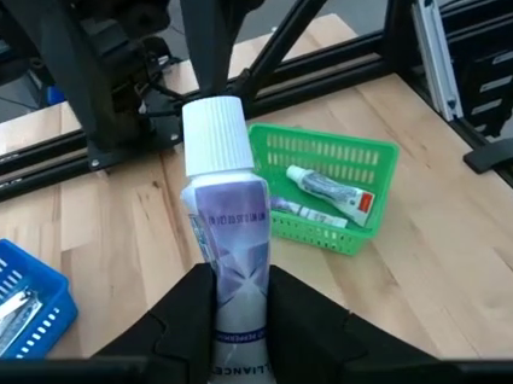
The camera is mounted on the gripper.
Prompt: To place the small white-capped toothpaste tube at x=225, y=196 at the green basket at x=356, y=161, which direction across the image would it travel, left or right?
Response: Right.

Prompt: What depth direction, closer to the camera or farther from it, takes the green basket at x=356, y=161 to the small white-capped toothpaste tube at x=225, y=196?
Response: Closer.

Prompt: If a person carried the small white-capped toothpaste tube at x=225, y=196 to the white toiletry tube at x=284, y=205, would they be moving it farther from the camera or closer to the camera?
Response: Farther.

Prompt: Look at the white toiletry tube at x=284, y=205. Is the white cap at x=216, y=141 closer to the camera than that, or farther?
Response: Closer.

